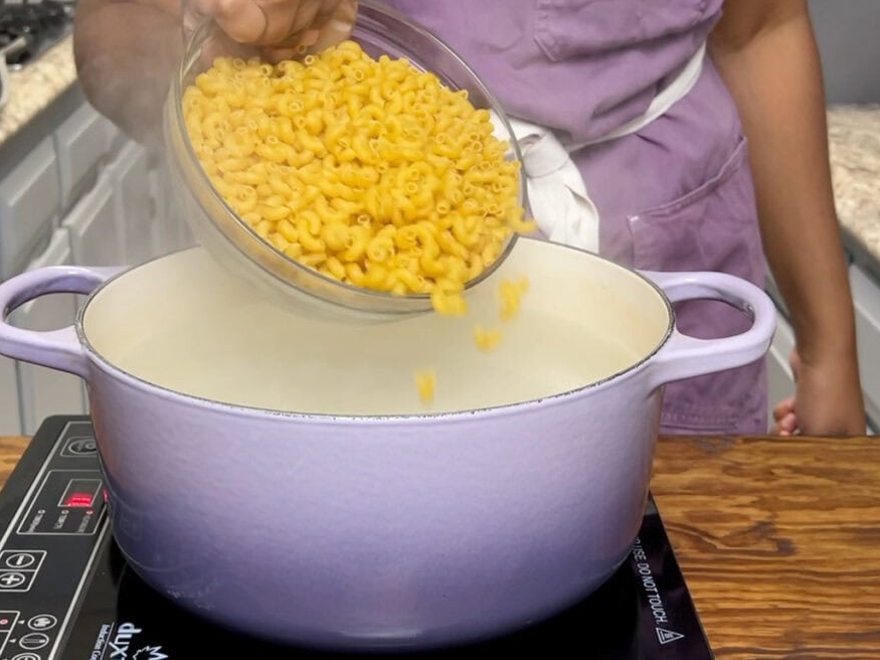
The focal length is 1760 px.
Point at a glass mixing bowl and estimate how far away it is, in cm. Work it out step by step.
Position in the image: (259, 250)
Edge pixels: (213, 254), (455, 52)
Apparent span = sqrt((455 - 213)**2 + (254 - 52)**2) = 315 px
True span ~ 15.1 cm
Depth = focal length * true span / apparent span = 1760 * 15.1 / 315 = 84.4 cm
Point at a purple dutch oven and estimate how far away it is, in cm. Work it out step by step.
Position in the image: (360, 456)
Edge pixels: (1, 351), (767, 345)
Apparent span = sqrt((767 - 1)**2 + (351 - 345)**2) = 766 px
True span ~ 32.5 cm
Depth = focal length * true span / apparent span = 1760 * 32.5 / 766 = 74.7 cm
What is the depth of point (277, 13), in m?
0.855
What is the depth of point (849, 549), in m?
0.838
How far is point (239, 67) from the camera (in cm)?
88.6
